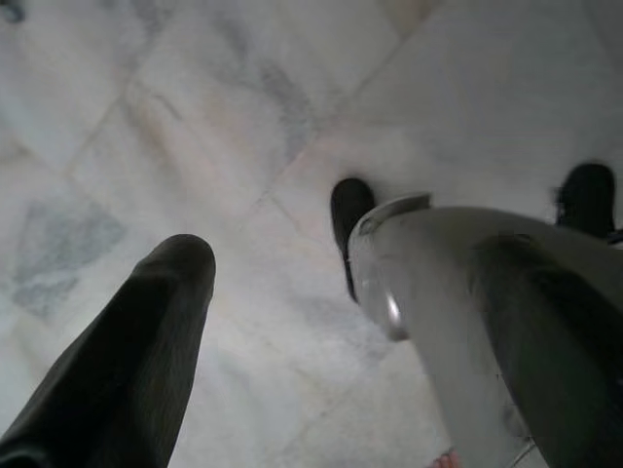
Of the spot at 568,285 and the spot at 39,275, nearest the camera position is the spot at 568,285.
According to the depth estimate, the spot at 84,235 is 0.63 metres from the camera.
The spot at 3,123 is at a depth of 0.61 metres.
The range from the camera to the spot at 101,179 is 0.61 metres.
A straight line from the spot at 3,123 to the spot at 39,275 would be 0.24 metres long.
